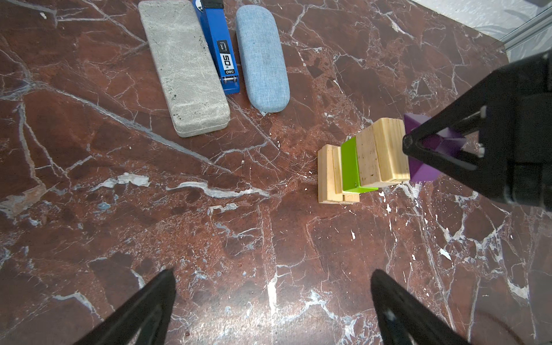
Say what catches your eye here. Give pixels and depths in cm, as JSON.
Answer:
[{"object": "purple block", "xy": [424, 172], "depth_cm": 16.9}, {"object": "lime-green block", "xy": [350, 167], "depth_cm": 24.1}]

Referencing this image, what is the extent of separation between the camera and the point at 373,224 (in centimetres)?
30.6

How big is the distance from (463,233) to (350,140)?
318 millimetres

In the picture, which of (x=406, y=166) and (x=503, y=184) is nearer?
(x=503, y=184)

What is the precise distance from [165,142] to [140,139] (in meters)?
0.027

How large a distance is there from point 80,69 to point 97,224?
0.174 metres

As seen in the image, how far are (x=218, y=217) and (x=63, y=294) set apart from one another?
0.507ft

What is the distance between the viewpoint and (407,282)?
0.991 ft

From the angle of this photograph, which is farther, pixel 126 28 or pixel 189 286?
pixel 126 28

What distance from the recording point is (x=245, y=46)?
0.875ft

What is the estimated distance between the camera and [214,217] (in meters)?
0.240

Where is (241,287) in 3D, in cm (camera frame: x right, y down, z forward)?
(-4.0, 12.9, 23.1)

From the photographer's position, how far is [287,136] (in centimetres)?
29.5

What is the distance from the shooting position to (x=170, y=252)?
218mm

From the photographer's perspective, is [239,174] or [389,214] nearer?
[239,174]

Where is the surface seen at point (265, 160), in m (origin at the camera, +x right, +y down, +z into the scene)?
(-0.013, -0.015, 0.276)

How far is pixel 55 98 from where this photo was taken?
21.8cm

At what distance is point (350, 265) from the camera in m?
0.280
